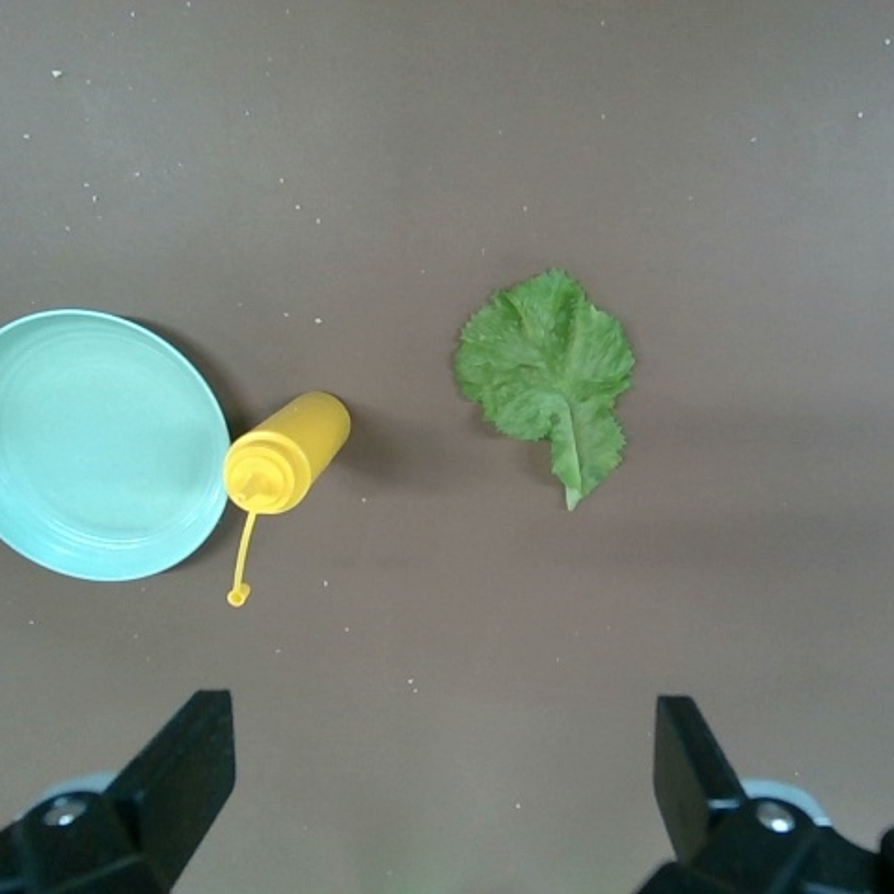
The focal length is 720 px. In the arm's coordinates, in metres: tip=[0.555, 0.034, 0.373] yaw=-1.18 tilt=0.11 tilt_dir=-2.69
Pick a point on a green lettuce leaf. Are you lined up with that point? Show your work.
Green lettuce leaf: pixel (544, 362)
Where the gripper would land: (474, 415)
Error right in the image ≈ 0.050 m
Error up in the image ≈ 0.040 m
Image right, in the arm's axes = (cos(yaw), sin(yaw)) = (cos(-1.18), sin(-1.18)) = (0.381, -0.925)
Image up, in the arm's axes = (-sin(yaw), cos(yaw)) = (0.925, 0.381)
Move = error right · image right + error up · image up = 0.050 · (0.381, -0.925) + 0.040 · (0.925, 0.381) = (0.056, -0.031) m
Goal = tip + move = (0.555, 0.034) + (0.056, -0.031) = (0.611, 0.003) m
Distance to move = √(0.056² + (-0.031)²) = 0.064 m
Lined up (within 0.02 m)? 0.064 ≥ 0.02, so no
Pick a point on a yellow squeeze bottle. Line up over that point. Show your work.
Yellow squeeze bottle: pixel (276, 460)
Where the gripper would land: (474, 415)
Error right in the image ≈ -0.103 m
Error up in the image ≈ 0.005 m, ignoring height (the point only appears below the landing spot because of the viewpoint)
Image right, in the arm's axes = (cos(yaw), sin(yaw)) = (cos(-1.18), sin(-1.18)) = (0.381, -0.925)
Image up, in the arm's axes = (-sin(yaw), cos(yaw)) = (0.925, 0.381)
Move = error right · image right + error up · image up = -0.103 · (0.381, -0.925) + 0.005 · (0.925, 0.381) = (-0.035, 0.097) m
Goal = tip + move = (0.555, 0.034) + (-0.035, 0.097) = (0.520, 0.131) m
Distance to move = √((-0.035)² + 0.097²) = 0.103 m
Lined up already (within 0.02 m)? 0.103 ≥ 0.02, so no
